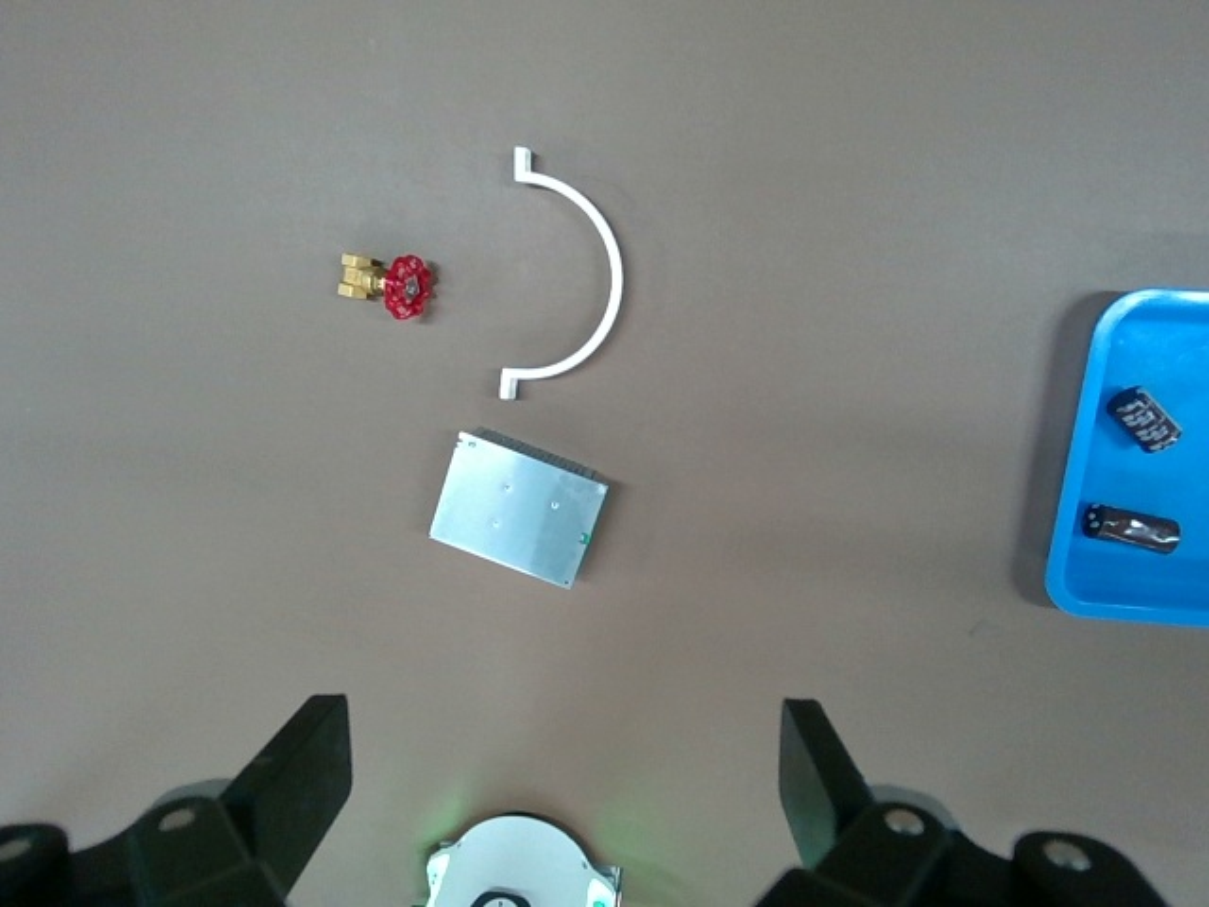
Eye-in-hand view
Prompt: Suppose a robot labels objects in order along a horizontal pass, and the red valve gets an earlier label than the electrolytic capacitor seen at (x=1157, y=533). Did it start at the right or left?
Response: Left.

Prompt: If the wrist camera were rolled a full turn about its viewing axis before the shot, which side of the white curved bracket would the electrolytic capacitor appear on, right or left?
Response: Right.

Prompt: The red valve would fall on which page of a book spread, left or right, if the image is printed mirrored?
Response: Right.

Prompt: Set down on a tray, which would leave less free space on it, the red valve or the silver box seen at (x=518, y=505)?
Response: The silver box.

